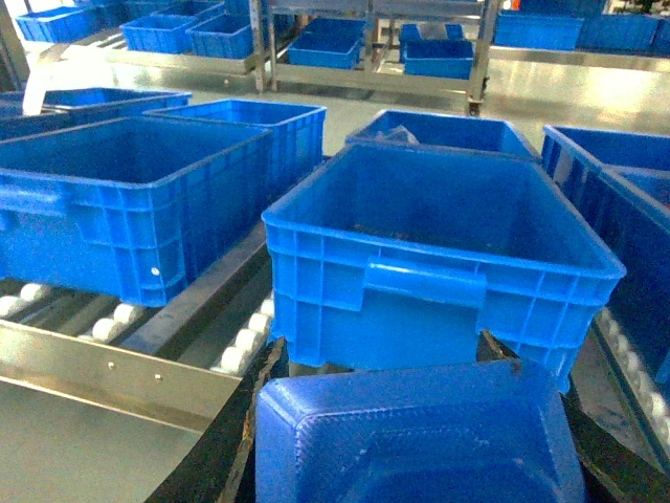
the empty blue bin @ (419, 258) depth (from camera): 35.5 centimeters
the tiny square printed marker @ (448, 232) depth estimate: No tiny square printed marker in this image
